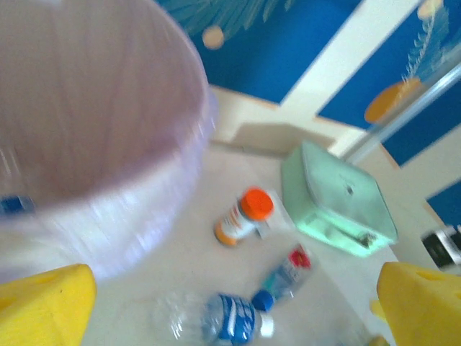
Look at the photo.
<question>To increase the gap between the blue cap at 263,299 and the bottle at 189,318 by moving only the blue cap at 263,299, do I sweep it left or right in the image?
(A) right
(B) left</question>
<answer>(A)</answer>
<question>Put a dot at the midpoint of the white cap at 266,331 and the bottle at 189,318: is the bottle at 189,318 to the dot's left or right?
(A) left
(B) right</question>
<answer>(A)</answer>
